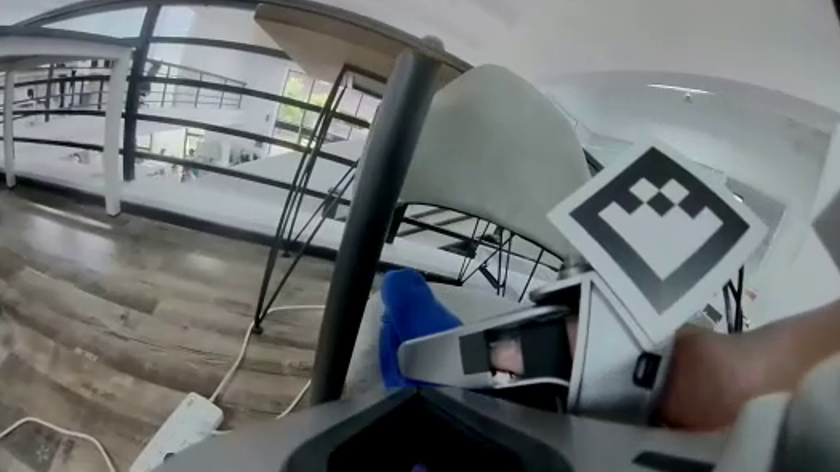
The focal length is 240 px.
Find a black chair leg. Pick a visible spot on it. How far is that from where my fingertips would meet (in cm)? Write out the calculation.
Where the fingertips would meet: pixel (426, 382), depth ~ 11.0 cm
Black chair leg: pixel (373, 215), depth ~ 9.2 cm
Ahead = object depth - fingertip depth = 9.2 - 11.0 = -1.8 cm
Right of the fingertips ~ -2.2 cm
Down from the fingertips ~ -7.5 cm
Total distance = sqrt(ahead**2 + right**2 + down**2) = sqrt((-1.8)**2 + (-2.2)**2 + (-7.5)**2) = 8.0 cm
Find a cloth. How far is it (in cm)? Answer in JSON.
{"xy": [412, 311], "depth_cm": 16.7}
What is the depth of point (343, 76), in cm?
41.0
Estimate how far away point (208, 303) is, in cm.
61.0
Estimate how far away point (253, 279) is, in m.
0.779
